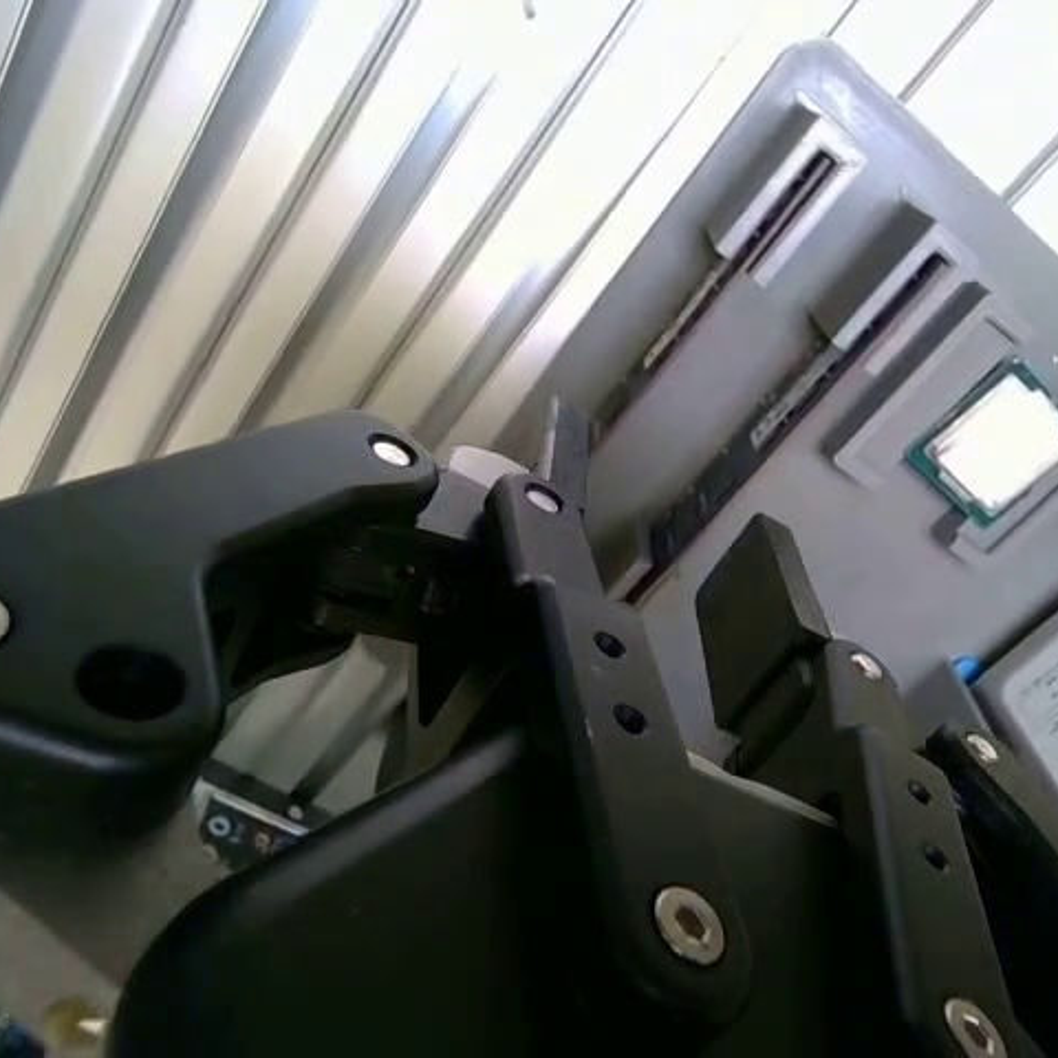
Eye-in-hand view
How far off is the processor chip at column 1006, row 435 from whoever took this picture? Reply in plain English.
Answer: I'd estimate 23.1 centimetres.
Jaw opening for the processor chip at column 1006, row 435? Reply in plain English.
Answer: My estimate is 3.6 centimetres.
